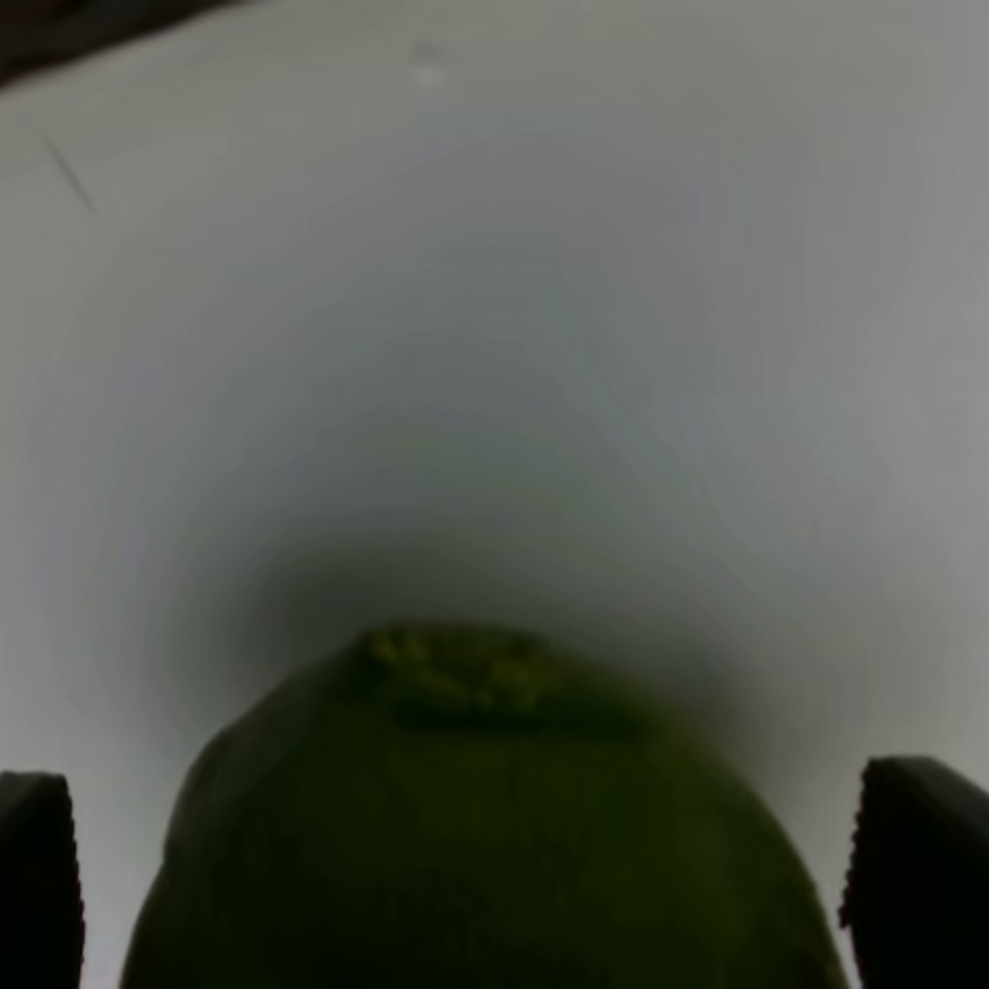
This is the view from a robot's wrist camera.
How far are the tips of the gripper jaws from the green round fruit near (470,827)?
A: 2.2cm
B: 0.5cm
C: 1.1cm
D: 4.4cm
A
